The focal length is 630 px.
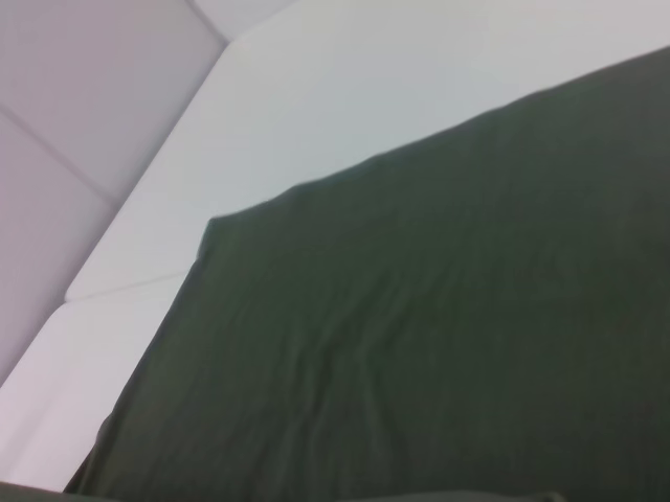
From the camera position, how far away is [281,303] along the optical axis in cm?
53.2

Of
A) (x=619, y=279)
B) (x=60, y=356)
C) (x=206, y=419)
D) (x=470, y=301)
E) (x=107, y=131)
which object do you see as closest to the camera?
(x=619, y=279)

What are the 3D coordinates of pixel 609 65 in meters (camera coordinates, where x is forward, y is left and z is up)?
(0.456, -0.191, 0.134)

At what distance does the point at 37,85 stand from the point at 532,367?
2.975ft

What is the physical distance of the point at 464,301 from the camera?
1.296ft

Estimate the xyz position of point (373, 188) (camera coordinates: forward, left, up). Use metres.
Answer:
(0.555, -0.028, 0.056)

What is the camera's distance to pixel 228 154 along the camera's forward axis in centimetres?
86.9

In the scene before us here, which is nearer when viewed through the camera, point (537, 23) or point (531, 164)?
point (531, 164)

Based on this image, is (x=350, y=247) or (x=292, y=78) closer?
(x=350, y=247)

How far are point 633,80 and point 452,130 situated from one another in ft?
0.485

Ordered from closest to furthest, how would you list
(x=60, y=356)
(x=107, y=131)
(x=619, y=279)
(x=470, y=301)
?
(x=619, y=279) → (x=470, y=301) → (x=60, y=356) → (x=107, y=131)

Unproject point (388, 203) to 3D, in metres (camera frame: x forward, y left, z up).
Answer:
(0.523, -0.039, 0.041)

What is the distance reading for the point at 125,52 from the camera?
109.3 cm

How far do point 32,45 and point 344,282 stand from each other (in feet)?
2.479

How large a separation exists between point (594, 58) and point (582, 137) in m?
0.091

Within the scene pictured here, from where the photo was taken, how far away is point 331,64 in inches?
32.64

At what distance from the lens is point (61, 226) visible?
972mm

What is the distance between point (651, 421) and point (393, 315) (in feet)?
0.613

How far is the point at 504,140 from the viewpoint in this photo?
47.7 centimetres

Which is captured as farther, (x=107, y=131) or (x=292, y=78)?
(x=107, y=131)

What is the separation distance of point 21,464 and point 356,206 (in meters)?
0.447

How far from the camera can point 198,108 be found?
111.2 cm

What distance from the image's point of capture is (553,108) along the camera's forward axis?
0.464 metres
